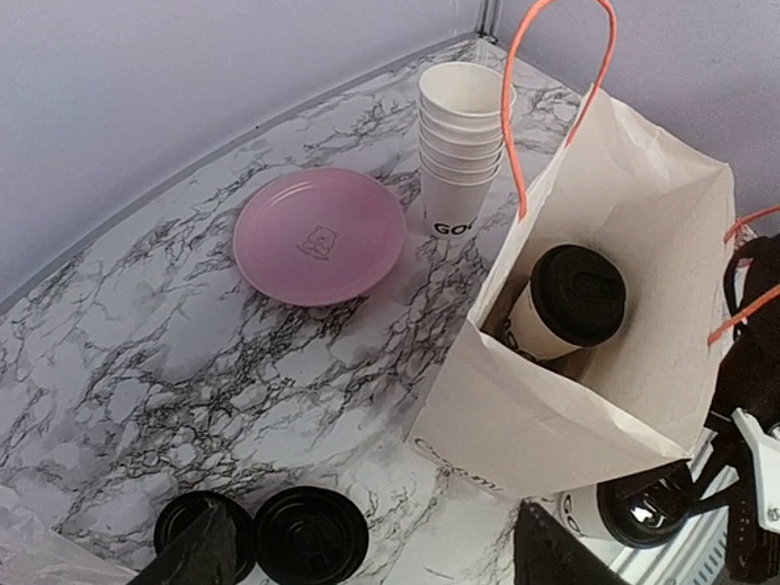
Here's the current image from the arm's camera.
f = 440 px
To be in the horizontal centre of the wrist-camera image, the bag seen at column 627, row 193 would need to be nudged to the left.
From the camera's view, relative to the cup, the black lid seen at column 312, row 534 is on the left.
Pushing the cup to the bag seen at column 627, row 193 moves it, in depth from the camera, closer
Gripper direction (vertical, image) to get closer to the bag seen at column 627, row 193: up.
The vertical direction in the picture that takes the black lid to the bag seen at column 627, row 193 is up.
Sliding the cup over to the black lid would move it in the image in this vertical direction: down.
